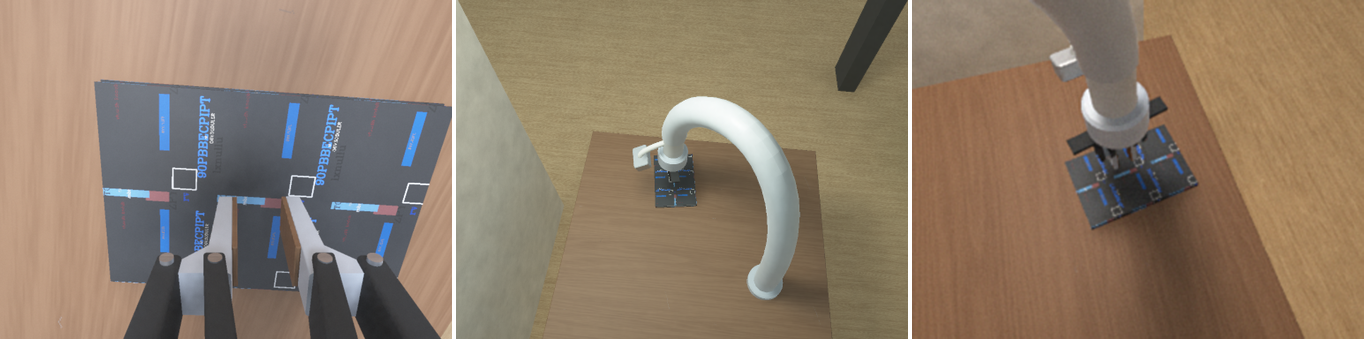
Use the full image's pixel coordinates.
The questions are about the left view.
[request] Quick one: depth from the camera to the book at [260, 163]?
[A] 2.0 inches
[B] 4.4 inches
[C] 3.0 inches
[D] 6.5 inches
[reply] [D] 6.5 inches
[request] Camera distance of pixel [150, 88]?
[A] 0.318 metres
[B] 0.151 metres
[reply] [B] 0.151 metres
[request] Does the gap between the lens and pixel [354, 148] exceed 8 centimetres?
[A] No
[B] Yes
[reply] [B] Yes
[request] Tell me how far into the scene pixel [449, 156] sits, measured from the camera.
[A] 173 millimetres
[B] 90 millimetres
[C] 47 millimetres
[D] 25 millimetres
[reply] [A] 173 millimetres
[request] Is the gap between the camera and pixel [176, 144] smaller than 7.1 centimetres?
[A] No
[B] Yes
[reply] [A] No
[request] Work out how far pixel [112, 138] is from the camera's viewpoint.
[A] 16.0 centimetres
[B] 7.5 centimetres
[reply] [A] 16.0 centimetres
